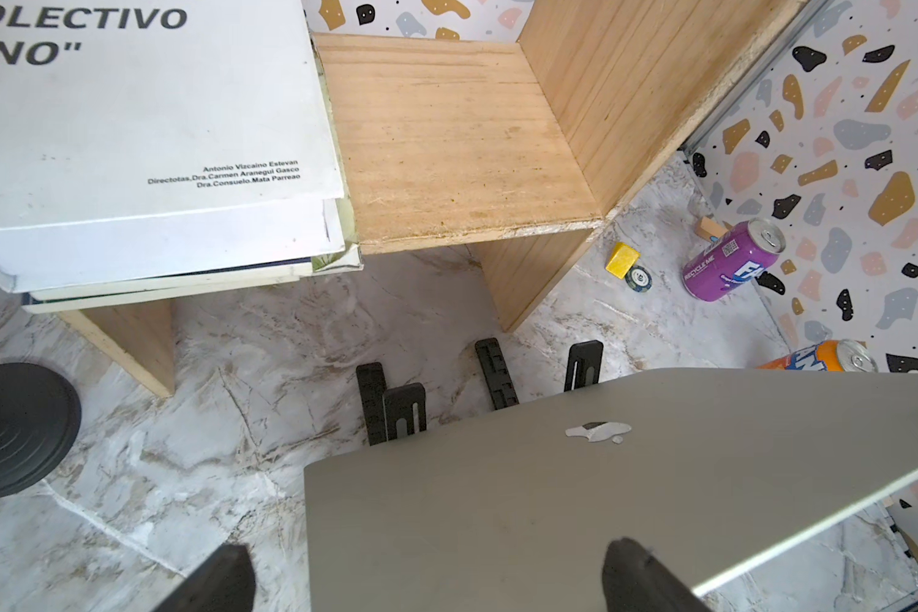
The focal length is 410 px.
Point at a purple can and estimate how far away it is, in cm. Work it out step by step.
Pixel: (732, 258)
Opposite edges: (719, 241), (750, 281)
Apparent size = √((750 − 719)² + (281 − 241)²) = 51 px
Physical size ≈ 6.3 cm
Depth = focal length × physical size / apparent size = 410 × 6.3 / 51 = 50.6 cm
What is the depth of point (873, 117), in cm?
55.2
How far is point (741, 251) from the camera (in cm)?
52.0
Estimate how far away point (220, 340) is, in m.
0.438
